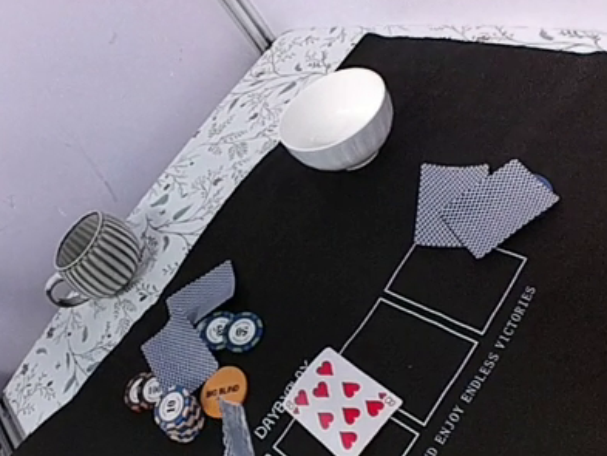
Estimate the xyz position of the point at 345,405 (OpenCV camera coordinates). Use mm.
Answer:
(32, 130, 374)

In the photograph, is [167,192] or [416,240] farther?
[167,192]

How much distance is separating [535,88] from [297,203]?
0.269 m

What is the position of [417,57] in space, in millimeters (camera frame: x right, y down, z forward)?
(137, -202, 598)

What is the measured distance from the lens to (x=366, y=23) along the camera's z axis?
2.312 feet

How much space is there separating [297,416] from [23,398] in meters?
0.413

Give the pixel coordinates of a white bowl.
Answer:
(337, 118)

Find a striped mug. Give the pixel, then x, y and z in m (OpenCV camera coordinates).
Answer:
(94, 258), at (-0.238, 0.033, 0.569)

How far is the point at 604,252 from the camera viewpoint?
13.63 inches

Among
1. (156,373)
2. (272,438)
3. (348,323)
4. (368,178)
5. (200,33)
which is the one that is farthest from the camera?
(200,33)

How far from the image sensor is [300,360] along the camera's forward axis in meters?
0.422

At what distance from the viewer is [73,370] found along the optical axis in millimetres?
569

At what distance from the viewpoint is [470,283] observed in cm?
38.9

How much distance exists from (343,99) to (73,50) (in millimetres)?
396

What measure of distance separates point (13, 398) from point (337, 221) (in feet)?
1.592

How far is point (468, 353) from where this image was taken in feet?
1.166

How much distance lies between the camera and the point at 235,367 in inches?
17.79

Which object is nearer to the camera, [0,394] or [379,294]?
[379,294]

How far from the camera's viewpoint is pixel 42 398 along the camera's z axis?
56.9 cm
